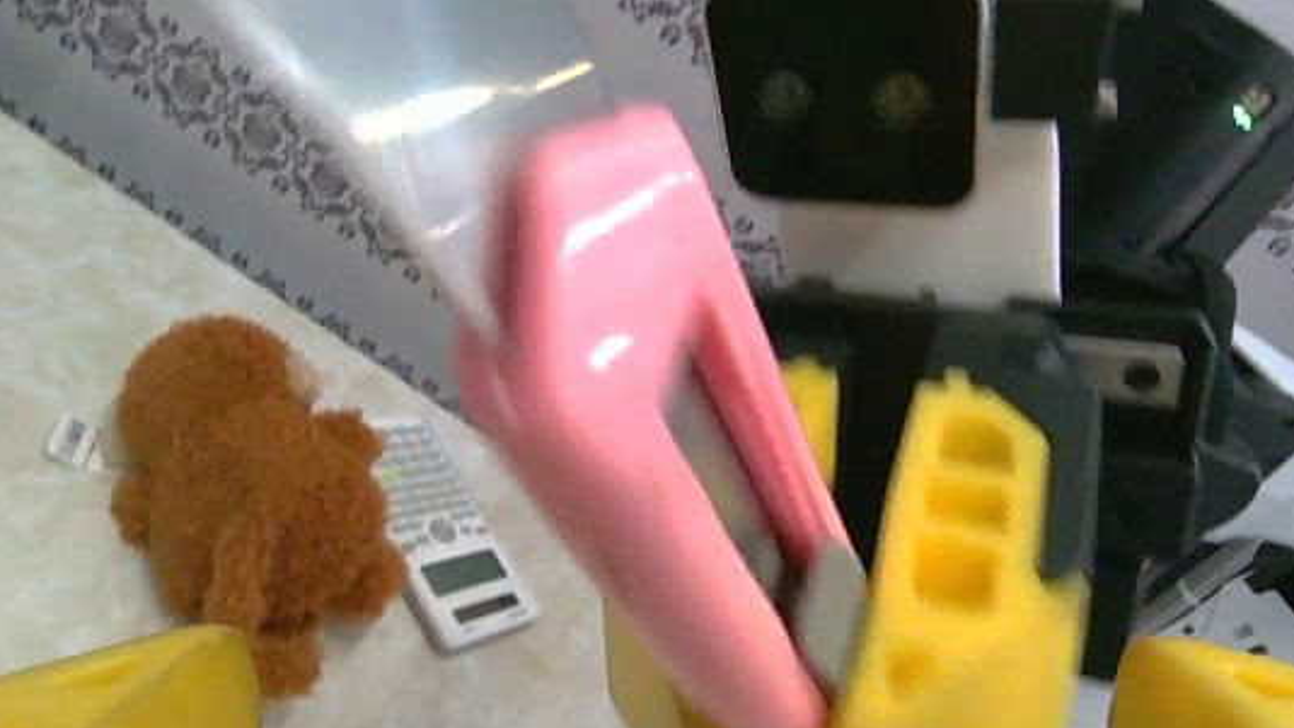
Measure longest side of the brown plush toy. I need it in meters. 0.185 m.
Would you say the small calculator or the brown plush toy is farther from the camera? The small calculator.
